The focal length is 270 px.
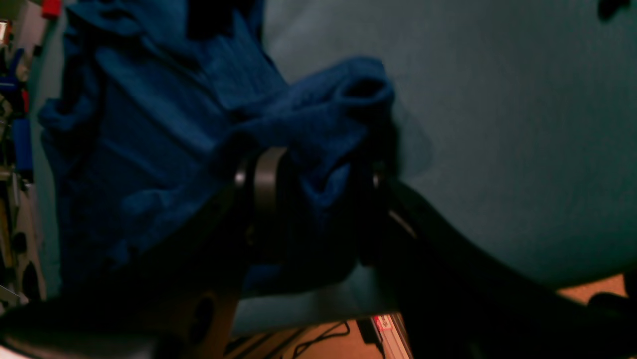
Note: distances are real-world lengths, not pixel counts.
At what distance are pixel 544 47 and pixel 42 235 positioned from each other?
788 millimetres

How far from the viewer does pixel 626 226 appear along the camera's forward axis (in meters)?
0.089

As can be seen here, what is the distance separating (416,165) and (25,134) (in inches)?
32.17

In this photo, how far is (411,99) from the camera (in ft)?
0.417

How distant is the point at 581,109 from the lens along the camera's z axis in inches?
3.70

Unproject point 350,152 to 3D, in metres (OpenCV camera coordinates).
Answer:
(0.013, -0.012, 0.117)

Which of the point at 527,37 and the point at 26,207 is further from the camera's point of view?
the point at 26,207

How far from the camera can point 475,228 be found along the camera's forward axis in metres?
0.113

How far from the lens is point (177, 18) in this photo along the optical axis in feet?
0.670

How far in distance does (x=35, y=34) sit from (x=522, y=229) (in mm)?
841

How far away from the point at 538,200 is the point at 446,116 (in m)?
0.047

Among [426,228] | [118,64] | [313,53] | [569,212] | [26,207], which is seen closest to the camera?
[426,228]

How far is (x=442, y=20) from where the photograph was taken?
0.387 feet

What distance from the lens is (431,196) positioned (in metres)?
0.123

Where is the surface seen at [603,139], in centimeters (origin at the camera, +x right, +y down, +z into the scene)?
(9.7, -1.4, 9.1)

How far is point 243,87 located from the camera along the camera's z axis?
0.161 meters

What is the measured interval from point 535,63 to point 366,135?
67mm

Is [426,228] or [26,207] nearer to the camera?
[426,228]

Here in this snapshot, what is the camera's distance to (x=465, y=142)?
11.5 centimetres

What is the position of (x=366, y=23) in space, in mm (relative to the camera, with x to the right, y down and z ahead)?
(24, -79, 138)

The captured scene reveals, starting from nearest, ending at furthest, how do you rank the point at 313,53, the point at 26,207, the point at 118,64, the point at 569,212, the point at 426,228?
the point at 426,228, the point at 569,212, the point at 313,53, the point at 118,64, the point at 26,207

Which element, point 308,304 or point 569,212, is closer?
point 569,212

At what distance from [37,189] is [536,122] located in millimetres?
799
